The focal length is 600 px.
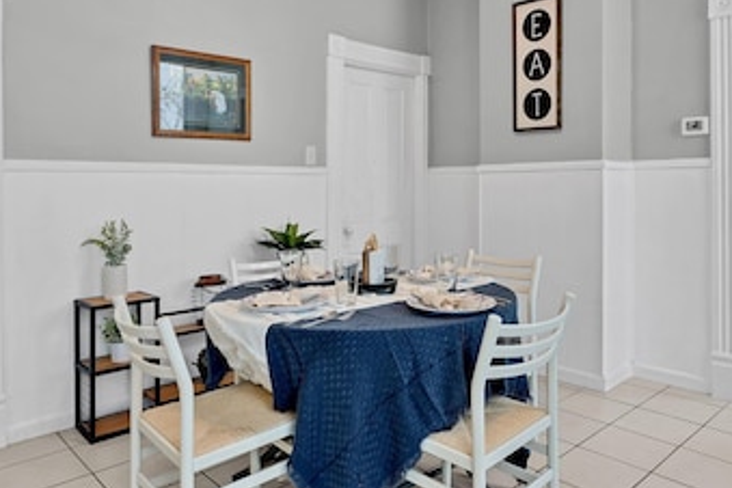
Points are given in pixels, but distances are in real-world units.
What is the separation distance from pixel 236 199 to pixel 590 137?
2.16m

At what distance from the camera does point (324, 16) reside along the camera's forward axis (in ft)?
13.2

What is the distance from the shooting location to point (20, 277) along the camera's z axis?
2.99 meters

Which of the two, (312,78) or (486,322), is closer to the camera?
(486,322)

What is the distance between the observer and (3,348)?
2961 millimetres

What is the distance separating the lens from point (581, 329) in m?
3.62

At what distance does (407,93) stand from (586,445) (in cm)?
290

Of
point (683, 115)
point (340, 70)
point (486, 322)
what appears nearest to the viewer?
point (486, 322)

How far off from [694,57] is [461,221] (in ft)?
6.25

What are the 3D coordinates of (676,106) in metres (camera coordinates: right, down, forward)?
(1.86, -0.82, 3.44)

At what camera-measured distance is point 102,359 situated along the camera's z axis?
3.17 metres

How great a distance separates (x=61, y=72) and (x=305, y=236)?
1.63 metres

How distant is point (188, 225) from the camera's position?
11.4ft

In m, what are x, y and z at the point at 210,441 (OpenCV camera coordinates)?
(-0.46, 0.59, 1.90)

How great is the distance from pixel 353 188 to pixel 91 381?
2.14 meters

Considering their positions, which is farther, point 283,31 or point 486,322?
point 283,31

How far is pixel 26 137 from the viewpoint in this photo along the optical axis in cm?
294

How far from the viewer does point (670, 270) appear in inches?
139

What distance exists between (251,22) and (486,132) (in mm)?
1699

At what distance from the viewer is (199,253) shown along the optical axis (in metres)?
3.55

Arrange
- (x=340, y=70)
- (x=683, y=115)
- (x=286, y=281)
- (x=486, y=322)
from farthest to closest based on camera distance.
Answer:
(x=340, y=70) → (x=683, y=115) → (x=286, y=281) → (x=486, y=322)

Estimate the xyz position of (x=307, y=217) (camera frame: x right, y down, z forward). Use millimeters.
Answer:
(-382, -194, 4022)

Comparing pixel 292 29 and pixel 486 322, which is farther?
pixel 292 29
